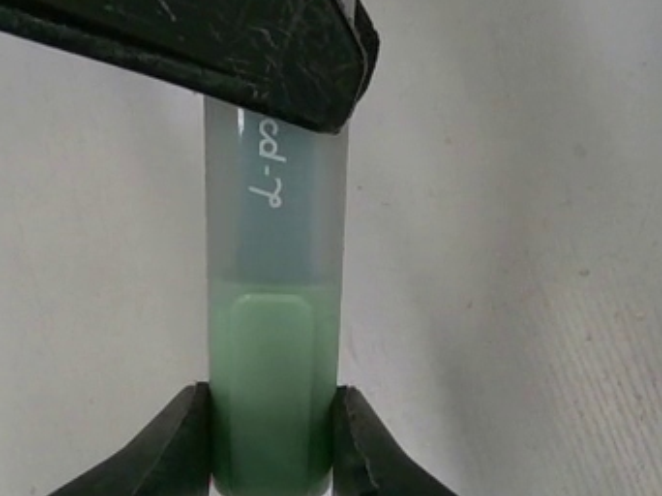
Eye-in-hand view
Ranking the point at (161, 307) and the point at (287, 312) by distance from the camera, which comes out farther? Answer in a sentence.
The point at (161, 307) is further.
Ranking the point at (550, 39) and the green cap seen at (271, 378) by distance from the camera, which comes out farther? Answer in a sentence.
The point at (550, 39) is further.
How far from the camera would you say the point at (488, 121) is (millimetres)? Answer in a sentence.
I'd say 269 mm.
How far off is the green cap seen at (271, 378) from the point at (550, 39) (millimetres)? Answer in a sentence.
I'd say 187 mm.
Judge whether the point at (647, 309) lies more than 200 mm away from the camera. Answer yes or no.
yes
How far from the camera would you say the point at (482, 35) is (millimetres)? Tell me briefly.
Close to 275 mm.
